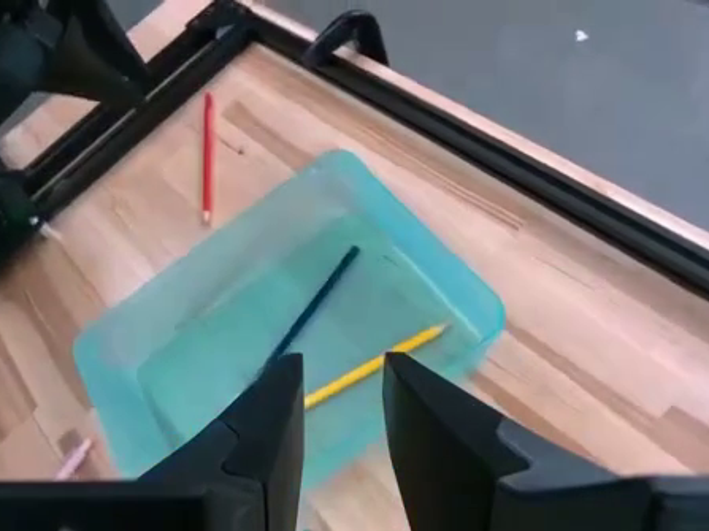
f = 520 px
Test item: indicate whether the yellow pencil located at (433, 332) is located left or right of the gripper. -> Right
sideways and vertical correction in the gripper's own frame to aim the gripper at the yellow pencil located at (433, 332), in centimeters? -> Right: 8.6 cm, down: 10.7 cm
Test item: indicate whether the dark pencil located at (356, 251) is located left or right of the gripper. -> Right
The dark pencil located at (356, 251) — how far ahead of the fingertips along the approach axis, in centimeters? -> 31.2 cm
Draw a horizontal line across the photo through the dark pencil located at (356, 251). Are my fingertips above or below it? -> Below
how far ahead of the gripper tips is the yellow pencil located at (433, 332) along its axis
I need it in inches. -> 9.7 in
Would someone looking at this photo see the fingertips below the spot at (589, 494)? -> No
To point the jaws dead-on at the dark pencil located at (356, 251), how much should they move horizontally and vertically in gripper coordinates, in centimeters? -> Right: 3.4 cm, down: 6.6 cm
